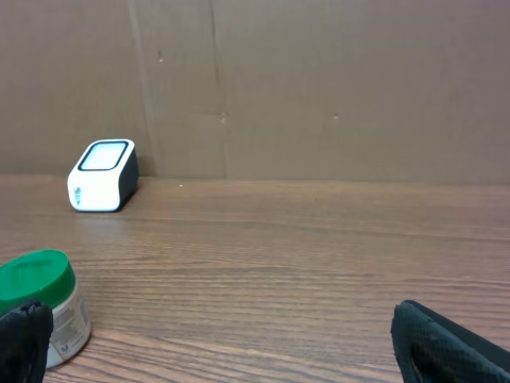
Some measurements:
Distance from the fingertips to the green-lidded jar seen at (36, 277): 25.2 cm.
